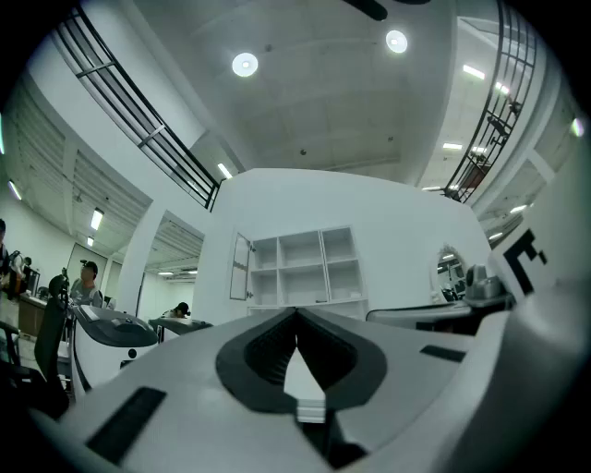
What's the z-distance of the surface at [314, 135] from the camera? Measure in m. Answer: 4.15 m
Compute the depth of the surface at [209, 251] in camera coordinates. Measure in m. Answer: 1.90 m
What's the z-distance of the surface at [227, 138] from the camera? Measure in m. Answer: 3.01 m
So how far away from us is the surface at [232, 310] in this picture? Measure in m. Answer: 1.40 m
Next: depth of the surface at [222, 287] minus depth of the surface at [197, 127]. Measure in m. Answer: -0.79 m
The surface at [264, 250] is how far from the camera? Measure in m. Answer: 1.57 m
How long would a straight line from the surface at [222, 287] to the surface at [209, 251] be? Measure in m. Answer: 0.65 m
